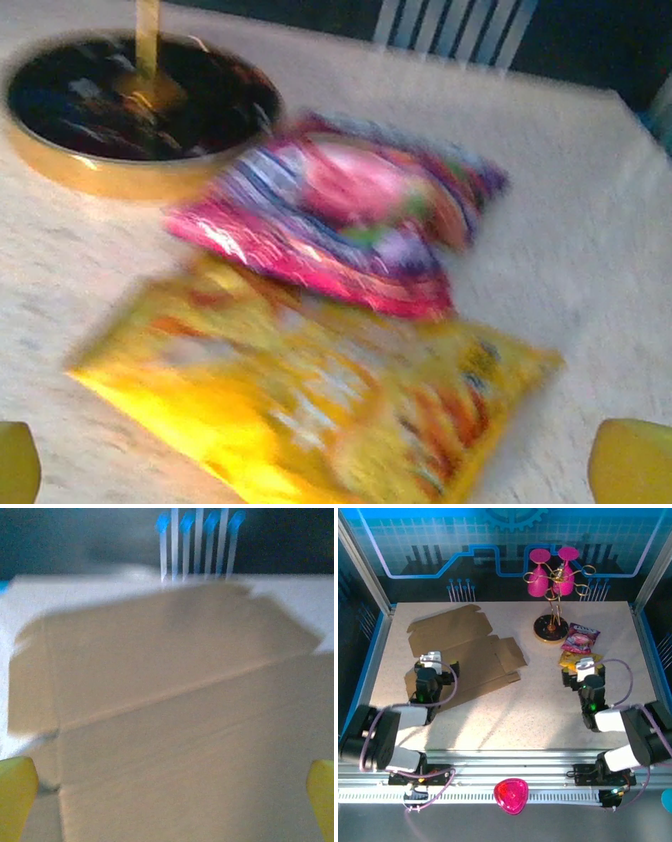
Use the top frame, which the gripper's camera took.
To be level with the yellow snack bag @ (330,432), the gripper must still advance 2.4 inches.
